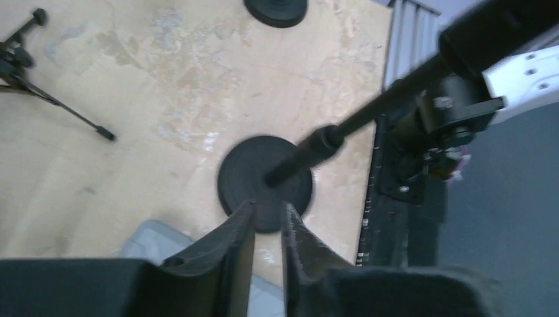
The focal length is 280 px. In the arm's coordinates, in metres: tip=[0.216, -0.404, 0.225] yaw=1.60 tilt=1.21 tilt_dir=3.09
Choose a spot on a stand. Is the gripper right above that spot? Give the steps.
Stand: pixel (16, 59)
Where the gripper would land: (241, 240)
Gap right in the image ≈ -0.243 m
Gap up in the image ≈ 0.169 m
Image right, in the arm's axes = (cos(yaw), sin(yaw)) = (cos(1.60), sin(1.60)) = (-0.029, 1.000)
Image up, in the arm's axes = (-sin(yaw), cos(yaw)) = (-1.000, -0.029)
Move = gap right · image right + gap up · image up = -0.243 · (-0.029, 1.000) + 0.169 · (-1.000, -0.029) = (-0.162, -0.248) m
Target = tip + move = (0.216, -0.404) + (-0.162, -0.248) = (0.054, -0.652) m
Distance to move = √((-0.162)² + (-0.248)²) = 0.296 m
Lined up (within 0.02 m)? 0.296 ≥ 0.02, so no
